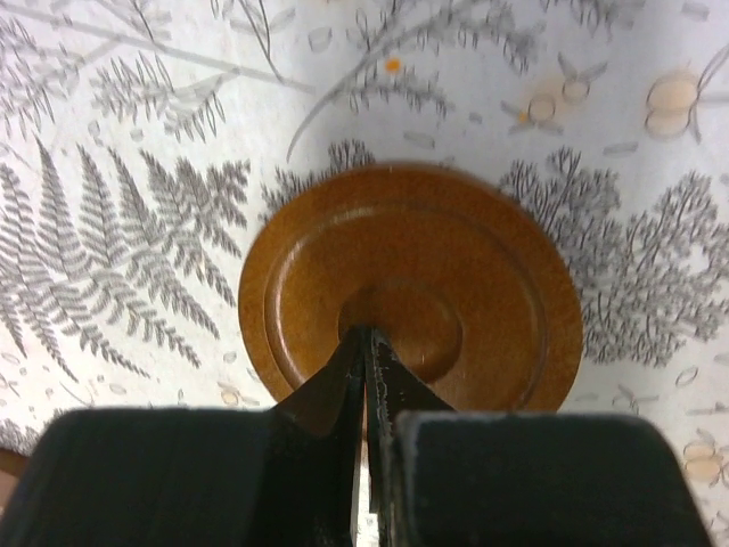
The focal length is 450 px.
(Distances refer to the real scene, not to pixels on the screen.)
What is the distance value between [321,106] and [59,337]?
0.161 meters

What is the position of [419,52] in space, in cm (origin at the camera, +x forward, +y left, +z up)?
(11.8, -1.4, 6.0)

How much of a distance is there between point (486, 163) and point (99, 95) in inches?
4.99

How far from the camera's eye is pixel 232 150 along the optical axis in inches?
5.59

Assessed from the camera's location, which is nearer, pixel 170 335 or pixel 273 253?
pixel 273 253

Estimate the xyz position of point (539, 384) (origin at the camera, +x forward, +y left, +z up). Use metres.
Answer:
(0.142, -0.055, -0.034)

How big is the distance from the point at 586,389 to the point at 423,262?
6.9 centimetres

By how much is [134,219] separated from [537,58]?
142 mm

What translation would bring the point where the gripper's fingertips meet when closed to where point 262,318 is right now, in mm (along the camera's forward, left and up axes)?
(9, 37, 4)

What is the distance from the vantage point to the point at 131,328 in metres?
0.185

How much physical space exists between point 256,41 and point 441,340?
0.105 metres

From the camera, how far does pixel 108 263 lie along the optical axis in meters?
0.173

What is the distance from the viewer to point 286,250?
147mm

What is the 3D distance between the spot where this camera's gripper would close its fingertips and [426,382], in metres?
0.026

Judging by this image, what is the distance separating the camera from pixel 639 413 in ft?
0.475

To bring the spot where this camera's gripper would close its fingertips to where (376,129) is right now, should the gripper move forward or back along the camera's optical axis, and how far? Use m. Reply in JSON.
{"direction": "back", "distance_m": 0.020}

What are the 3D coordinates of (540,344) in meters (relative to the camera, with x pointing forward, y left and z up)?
(0.138, -0.053, -0.020)

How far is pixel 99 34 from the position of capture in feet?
0.450

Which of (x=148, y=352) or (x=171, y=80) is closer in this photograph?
(x=171, y=80)

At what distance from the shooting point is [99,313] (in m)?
0.186

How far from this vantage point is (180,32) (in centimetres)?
13.1

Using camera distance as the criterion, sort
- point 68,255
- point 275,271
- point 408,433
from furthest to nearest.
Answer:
1. point 68,255
2. point 275,271
3. point 408,433

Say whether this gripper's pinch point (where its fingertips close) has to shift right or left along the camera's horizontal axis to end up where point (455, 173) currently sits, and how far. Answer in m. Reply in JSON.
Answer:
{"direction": "right", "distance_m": 0.026}

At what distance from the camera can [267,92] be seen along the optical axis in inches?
5.20

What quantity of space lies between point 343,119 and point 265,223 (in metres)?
0.044

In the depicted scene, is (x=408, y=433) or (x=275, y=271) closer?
(x=408, y=433)

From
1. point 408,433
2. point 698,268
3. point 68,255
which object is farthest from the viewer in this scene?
point 68,255
